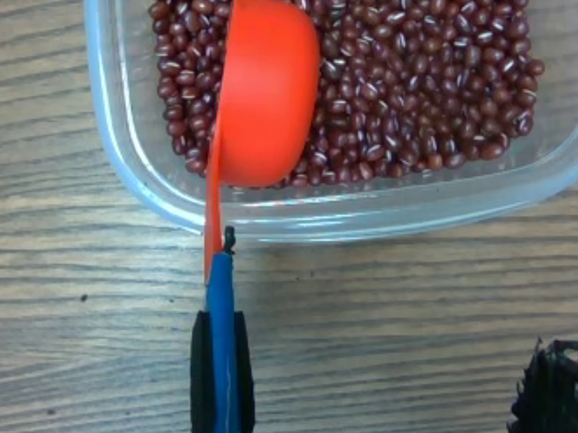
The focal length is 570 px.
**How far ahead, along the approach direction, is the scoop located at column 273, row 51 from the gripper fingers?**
I'd say 9.1 centimeters.

